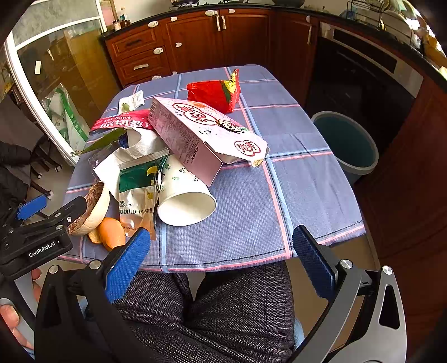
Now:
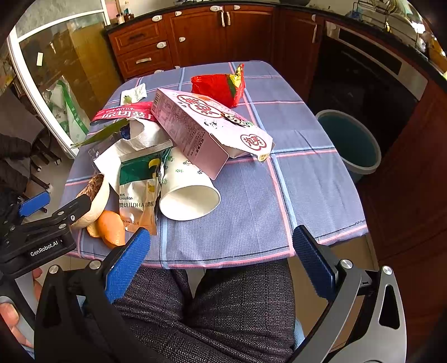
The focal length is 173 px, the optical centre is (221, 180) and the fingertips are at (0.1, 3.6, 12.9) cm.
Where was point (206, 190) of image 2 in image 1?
[202, 196]
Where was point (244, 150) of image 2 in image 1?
[238, 156]
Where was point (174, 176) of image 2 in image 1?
[171, 183]
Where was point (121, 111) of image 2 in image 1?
[119, 120]
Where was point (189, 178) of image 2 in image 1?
[186, 185]
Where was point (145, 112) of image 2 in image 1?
[142, 120]
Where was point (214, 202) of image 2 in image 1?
[211, 208]
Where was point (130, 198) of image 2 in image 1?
[129, 205]
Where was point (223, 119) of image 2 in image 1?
[217, 126]
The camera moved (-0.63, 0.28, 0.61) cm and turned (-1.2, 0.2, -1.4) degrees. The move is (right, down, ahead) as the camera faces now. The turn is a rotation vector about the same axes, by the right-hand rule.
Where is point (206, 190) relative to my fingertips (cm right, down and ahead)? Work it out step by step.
Match in image 1: (202, 196)
Lens distortion: small
Corrected for the turn = (202, 196) rotated by (1.2, -0.2, 1.4) degrees = (201, 192)
Disparity in x = 201 - 206 = -5 px, too small to triangulate
Depth by eye: about 20.5 cm
Right of the camera = (x - centre x) * depth / focal length = (206 - 221) * 20.5 / 173 = -1.8 cm
Down from the camera = (y - centre y) * depth / focal length = (190 - 180) * 20.5 / 173 = 1.2 cm
Offset = (right, down, depth) - fingertips = (-1.8, 1.2, 20.5) - (0.1, 3.6, 12.9) = (-1.9, -2.4, 7.6) cm
If I closed now, would that point be between the fingertips? no
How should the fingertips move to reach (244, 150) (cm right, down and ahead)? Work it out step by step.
Match in image 1: (238, 156)
Lens distortion: small
Corrected for the turn = (238, 156) rotated by (1.2, -0.2, 1.4) degrees = (238, 153)
Disparity in x = 238 - 244 = -6 px, too small to triangulate
Depth by eye: about 17.9 cm
Right of the camera = (x - centre x) * depth / focal length = (244 - 221) * 17.9 / 173 = 2.4 cm
Down from the camera = (y - centre y) * depth / focal length = (150 - 180) * 17.9 / 173 = -3.1 cm
Offset = (right, down, depth) - fingertips = (2.4, -3.1, 17.9) - (0.1, 3.6, 12.9) = (2.3, -6.7, 5.0) cm
If I closed now, would that point be between the fingertips? no
